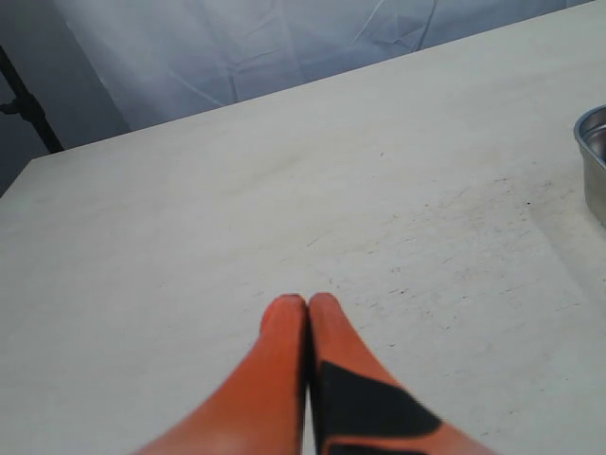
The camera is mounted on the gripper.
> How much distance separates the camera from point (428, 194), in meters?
0.40 meters
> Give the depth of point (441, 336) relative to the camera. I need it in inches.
11 inches
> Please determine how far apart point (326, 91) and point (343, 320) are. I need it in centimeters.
56 centimeters
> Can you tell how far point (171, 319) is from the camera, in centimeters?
36 centimeters
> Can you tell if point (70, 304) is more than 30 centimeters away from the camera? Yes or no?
yes
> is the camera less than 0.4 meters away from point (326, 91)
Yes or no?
no
